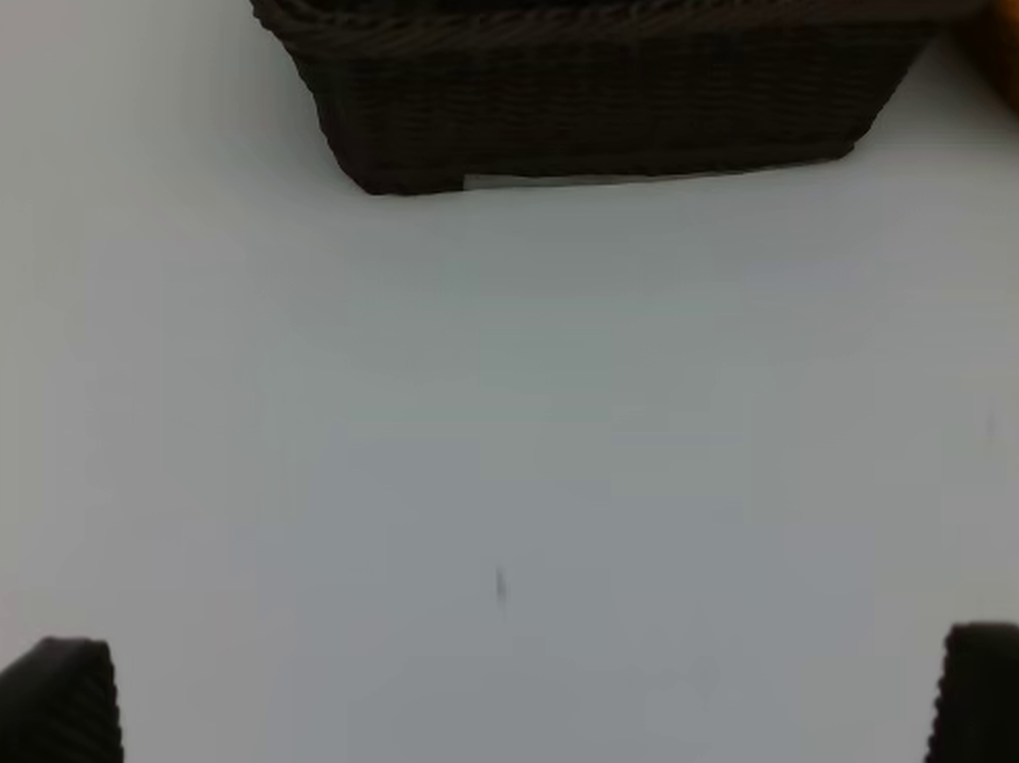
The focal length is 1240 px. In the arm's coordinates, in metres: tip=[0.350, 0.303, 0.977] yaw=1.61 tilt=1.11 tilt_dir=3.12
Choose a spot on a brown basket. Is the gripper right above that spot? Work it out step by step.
Brown basket: at (604, 83)
Where the gripper would land: below the image
Offset right in the image ≈ 0.068 m
Offset up in the image ≈ 0.345 m
Image right, in the arm's axes = (cos(yaw), sin(yaw)) = (cos(1.61), sin(1.61)) = (-0.039, 0.999)
Image up, in the arm's axes = (-sin(yaw), cos(yaw)) = (-0.999, -0.039)
Move = offset right × image right + offset up × image up = 0.068 × (-0.039, 0.999) + 0.345 × (-0.999, -0.039) = (-0.347, 0.054) m
Target = tip + move = (0.350, 0.303) + (-0.347, 0.054) = (0.003, 0.357) m
Distance to move = √((-0.347)² + 0.054²) = 0.351 m
Lined up (within 0.02 m)? 0.351 ≥ 0.02, so no
